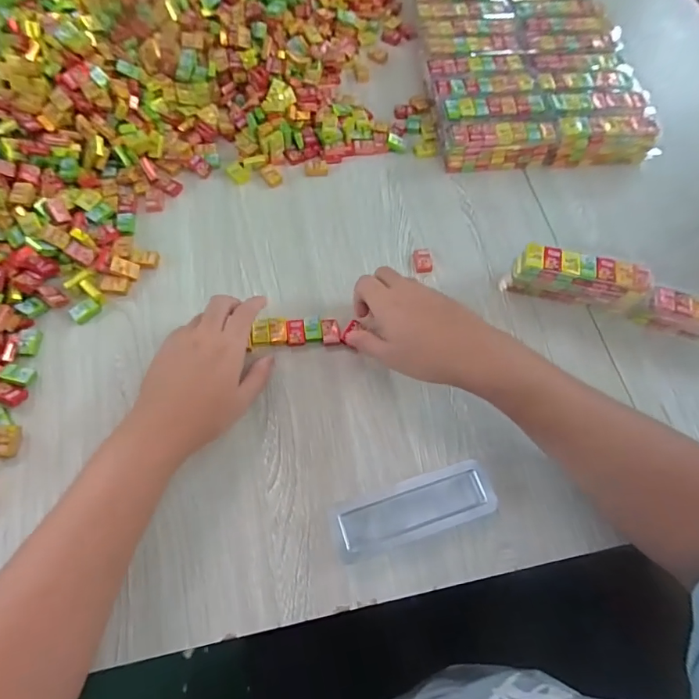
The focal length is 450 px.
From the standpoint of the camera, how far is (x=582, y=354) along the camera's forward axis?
479 mm

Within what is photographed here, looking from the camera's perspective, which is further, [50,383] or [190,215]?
[190,215]

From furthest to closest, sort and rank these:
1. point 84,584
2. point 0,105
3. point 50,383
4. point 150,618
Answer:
point 0,105, point 50,383, point 150,618, point 84,584

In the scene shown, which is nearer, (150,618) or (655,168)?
(150,618)

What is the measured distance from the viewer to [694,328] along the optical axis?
0.462m

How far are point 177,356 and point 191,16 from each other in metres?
0.511

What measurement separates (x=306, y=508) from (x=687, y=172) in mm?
853

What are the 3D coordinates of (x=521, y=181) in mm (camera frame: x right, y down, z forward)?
(216, -212, 571)

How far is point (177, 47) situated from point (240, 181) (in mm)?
217

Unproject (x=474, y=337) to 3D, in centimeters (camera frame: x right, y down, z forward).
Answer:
(10.0, -1.0, 36.3)

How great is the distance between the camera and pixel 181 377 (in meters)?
0.365

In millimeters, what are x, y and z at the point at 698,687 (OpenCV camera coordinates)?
(217, 210, 282)

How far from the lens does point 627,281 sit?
0.457m

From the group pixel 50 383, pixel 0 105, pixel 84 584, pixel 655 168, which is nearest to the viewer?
pixel 84 584

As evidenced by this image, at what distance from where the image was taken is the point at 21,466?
398 millimetres

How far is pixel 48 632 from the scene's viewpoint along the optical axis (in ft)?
0.894

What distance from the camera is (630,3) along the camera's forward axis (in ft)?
2.960

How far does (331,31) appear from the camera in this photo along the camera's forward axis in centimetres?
63.8

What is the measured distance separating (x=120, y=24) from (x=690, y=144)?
91.2cm

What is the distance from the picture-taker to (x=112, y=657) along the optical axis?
1.116 feet

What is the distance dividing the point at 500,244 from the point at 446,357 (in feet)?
0.726

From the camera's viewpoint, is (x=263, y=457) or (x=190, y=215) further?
(x=190, y=215)

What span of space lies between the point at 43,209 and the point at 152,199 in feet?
0.356
